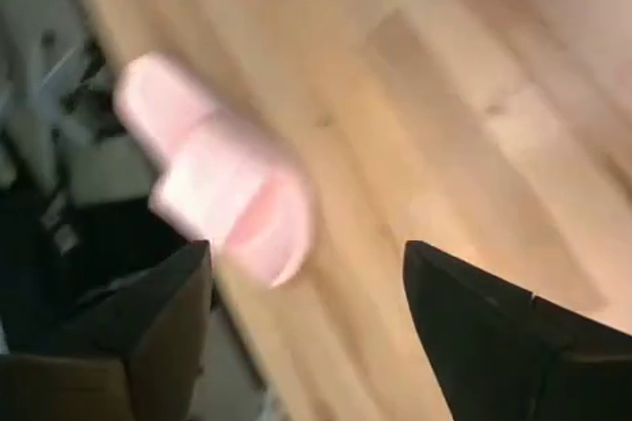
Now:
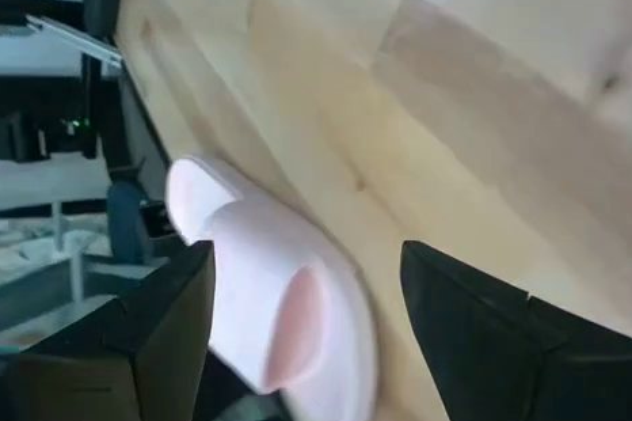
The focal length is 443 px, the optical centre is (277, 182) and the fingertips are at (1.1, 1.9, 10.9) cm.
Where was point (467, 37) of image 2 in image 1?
[428, 54]
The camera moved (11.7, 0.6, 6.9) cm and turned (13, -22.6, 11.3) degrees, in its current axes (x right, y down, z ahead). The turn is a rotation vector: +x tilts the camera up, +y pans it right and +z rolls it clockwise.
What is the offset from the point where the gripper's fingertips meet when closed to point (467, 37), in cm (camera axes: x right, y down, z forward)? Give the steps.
In image 1: (428, 54)
Lens distortion: small
Without the rotation = (428, 54) rotated by (-13, 22.6, -11.3) degrees = (624, 90)
Disparity in x = 624 - 467 = 157 px
Pixels from centre = 624 - 277 = 347 px
Depth = (focal length * move right - pixels from centre * move ahead) / disparity = (443 * 11.7 - 347 * 6.9) / 157 = (5183.1 - 2394.3) / 157 = 2788.8 / 157 = 17.8 cm
Right of the camera = (x - centre x) * depth / focal length = (467 - 277) * 17.8 / 443 = 7.6 cm
Down from the camera = (y - centre y) * depth / focal length = (37 - 182) * 17.8 / 443 = -5.8 cm
Offset = (right, down, depth) - fingertips = (7.6, -5.8, 17.8) - (1.1, 1.9, 10.9) = (6.5, -7.7, 6.9) cm
Would closing now pinch that exact spot? no
